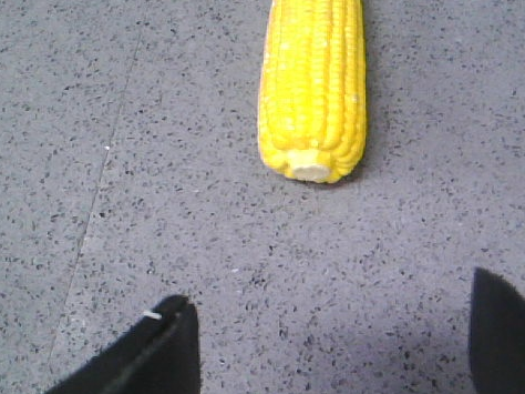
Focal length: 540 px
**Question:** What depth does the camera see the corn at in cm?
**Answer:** 24.3

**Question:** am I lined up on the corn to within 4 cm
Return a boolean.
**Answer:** true

